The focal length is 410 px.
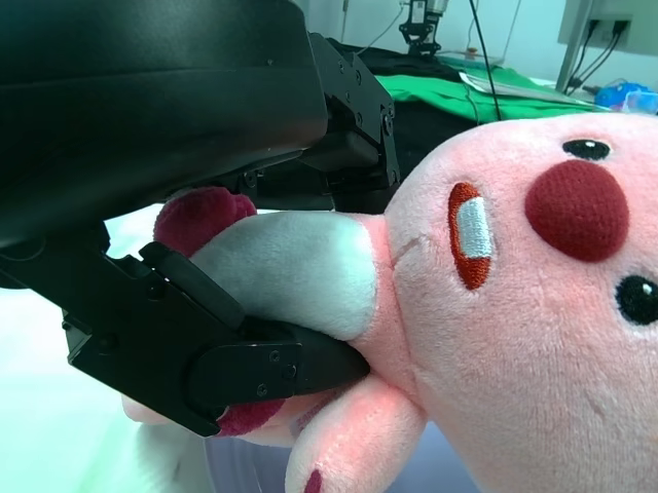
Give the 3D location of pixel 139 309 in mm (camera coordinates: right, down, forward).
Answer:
(-38, 12, 80)

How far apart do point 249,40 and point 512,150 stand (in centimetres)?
6.4

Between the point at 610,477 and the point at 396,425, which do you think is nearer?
the point at 610,477

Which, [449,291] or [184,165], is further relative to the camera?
[449,291]

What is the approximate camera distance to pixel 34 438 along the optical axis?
20.6 cm

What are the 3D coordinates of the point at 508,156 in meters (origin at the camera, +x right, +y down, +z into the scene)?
(0.041, -0.021, 0.095)

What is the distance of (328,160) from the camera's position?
0.424 feet

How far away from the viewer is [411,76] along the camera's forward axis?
0.98 m

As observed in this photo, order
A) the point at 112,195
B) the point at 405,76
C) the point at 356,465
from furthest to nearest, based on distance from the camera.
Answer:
1. the point at 405,76
2. the point at 356,465
3. the point at 112,195

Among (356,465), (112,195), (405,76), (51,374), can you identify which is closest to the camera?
(112,195)

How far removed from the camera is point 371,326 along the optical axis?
0.344 feet

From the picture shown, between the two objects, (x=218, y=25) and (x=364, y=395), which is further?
(x=364, y=395)

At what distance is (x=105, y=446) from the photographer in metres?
0.21

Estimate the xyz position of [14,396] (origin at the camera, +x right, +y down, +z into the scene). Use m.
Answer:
(-0.178, 0.084, 0.225)

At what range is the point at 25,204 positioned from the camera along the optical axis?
0.06 metres

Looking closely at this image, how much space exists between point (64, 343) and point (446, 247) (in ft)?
0.89

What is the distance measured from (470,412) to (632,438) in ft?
0.10

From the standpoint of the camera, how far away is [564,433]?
0.08 meters

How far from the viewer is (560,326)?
82mm

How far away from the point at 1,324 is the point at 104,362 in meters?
0.27

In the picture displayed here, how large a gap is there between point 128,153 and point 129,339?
0.124 ft

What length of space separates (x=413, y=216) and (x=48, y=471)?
21.4 centimetres

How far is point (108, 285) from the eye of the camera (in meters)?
0.08
